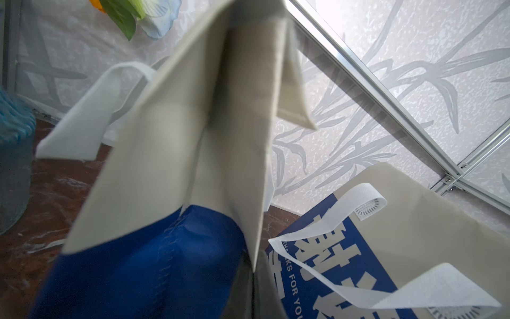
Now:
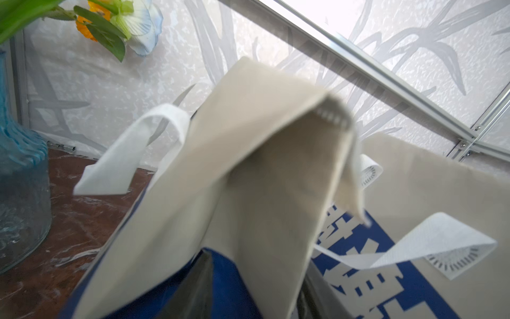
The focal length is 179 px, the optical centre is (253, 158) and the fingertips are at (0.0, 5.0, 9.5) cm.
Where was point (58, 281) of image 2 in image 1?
[28, 271]
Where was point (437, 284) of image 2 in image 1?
out of view
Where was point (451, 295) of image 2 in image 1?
out of view
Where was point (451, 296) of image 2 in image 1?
out of view
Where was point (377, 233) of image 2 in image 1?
[375, 268]
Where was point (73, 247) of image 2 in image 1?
[49, 233]
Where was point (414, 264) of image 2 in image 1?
[414, 311]
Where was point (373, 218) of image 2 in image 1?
[372, 251]
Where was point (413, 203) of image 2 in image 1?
[415, 244]
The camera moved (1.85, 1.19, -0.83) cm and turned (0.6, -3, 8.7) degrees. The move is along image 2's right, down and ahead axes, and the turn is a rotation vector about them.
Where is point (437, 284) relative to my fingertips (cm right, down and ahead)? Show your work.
Same point in image 1: out of view, so can't triangulate
Depth by eye ~ 11.3 cm
Right of the camera ~ 11.7 cm
Down from the camera ~ 7.5 cm
Offset = (right, down, depth) - fingertips = (11.7, 7.5, 11.3) - (0.0, 5.0, 9.5) = (11.7, 2.5, 1.8) cm
Between the fingers? no
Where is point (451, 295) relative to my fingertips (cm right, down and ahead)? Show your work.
Same point in image 1: out of view, so can't triangulate
Depth by eye ~ 10.6 cm
Right of the camera ~ 11.8 cm
Down from the camera ~ 7.6 cm
Offset = (right, down, depth) - fingertips = (11.8, 7.6, 10.6) - (0.0, 5.0, 9.5) = (11.8, 2.6, 1.1) cm
Between the fingers? no
